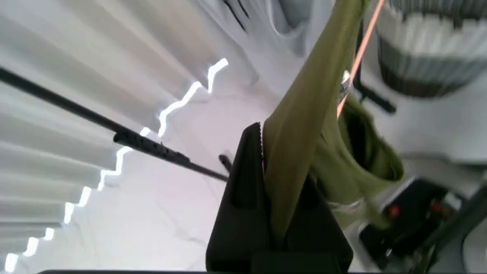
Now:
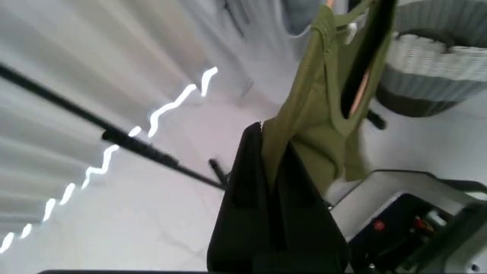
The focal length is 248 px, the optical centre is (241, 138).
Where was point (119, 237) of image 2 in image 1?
[137, 235]
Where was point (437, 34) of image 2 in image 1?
[443, 10]
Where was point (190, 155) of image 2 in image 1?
[200, 152]
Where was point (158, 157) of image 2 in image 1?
[169, 156]
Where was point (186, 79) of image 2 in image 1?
[190, 77]
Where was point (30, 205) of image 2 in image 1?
[50, 209]
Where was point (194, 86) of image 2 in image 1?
[199, 83]
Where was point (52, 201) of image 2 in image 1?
[71, 204]
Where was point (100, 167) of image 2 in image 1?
[114, 168]
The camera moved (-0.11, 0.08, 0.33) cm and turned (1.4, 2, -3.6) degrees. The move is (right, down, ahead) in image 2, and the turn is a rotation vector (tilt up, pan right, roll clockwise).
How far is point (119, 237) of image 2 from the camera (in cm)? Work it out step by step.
In image 1: (137, 235)
Lens distortion: small
Corrected for the turn = (137, 235) rotated by (-1.4, -2, 3.6) degrees = (119, 236)
Shift in y = 236 - 237 = -1 px, too small to triangulate
Depth by eye ≈ 131.8 cm
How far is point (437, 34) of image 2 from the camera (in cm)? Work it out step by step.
In image 1: (443, 10)
Lens distortion: small
Corrected for the turn = (443, 10) rotated by (-1.4, -2, 3.6) degrees = (434, 33)
Shift in x = 434 - 437 = -3 px, too small to triangulate
Depth by eye ≈ 98.8 cm
